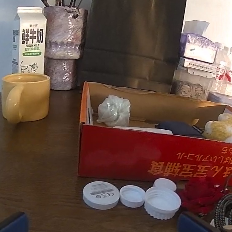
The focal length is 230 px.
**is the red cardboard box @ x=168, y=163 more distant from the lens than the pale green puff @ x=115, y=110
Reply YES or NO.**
NO

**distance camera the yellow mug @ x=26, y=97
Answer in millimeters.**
Looking through the camera, the yellow mug @ x=26, y=97 is about 397 mm away.

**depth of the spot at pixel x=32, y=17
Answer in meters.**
The range from the camera to the spot at pixel x=32, y=17 is 0.540 m.

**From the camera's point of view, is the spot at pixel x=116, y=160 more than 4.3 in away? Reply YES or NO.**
YES

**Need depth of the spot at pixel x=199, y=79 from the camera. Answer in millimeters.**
The spot at pixel x=199, y=79 appears at a camera distance of 645 mm.

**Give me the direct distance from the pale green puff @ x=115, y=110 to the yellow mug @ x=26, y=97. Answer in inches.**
The distance from the pale green puff @ x=115, y=110 to the yellow mug @ x=26, y=97 is 6.4 in.

